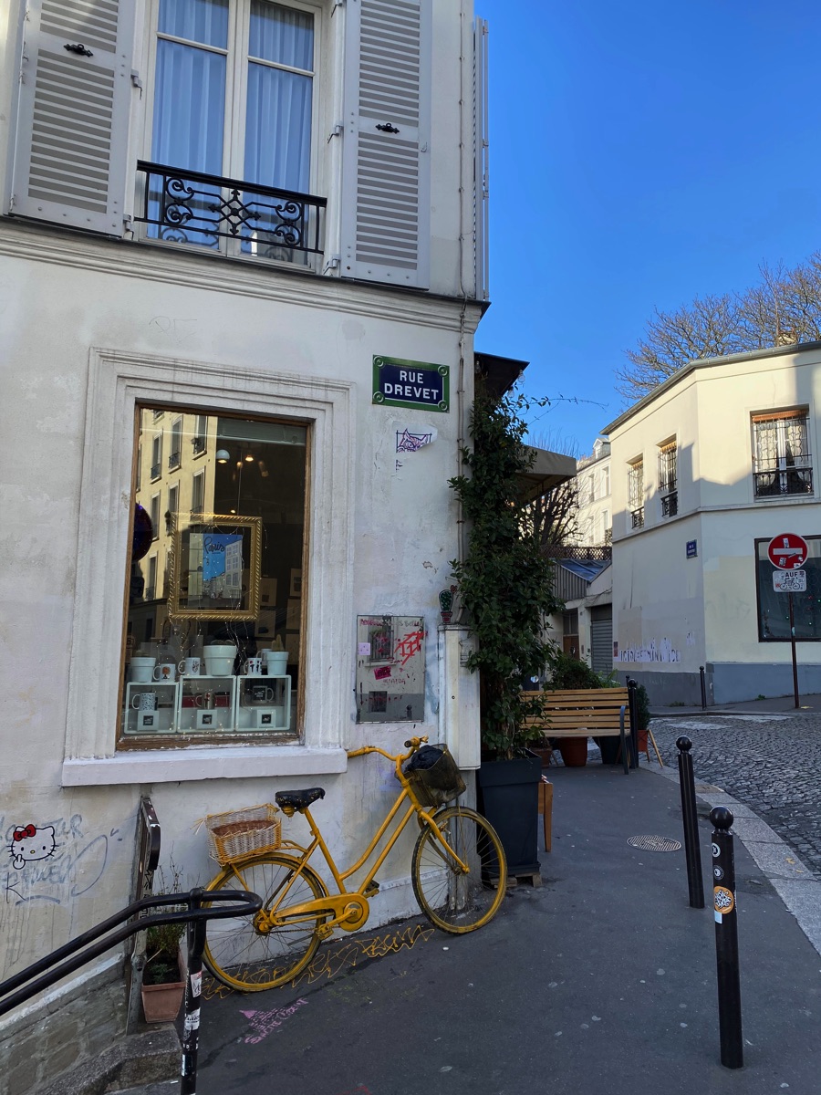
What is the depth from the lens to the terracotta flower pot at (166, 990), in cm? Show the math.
Edges: (158, 956), (158, 1023)
Real size parallel to the image plane: about 31.9 cm
Apparent size = 1023 - 956 = 67 px
Focal length: about 790 px
Depth = focal length * real size / apparent size = 790 * 31.9 / 67 = 376.1 cm
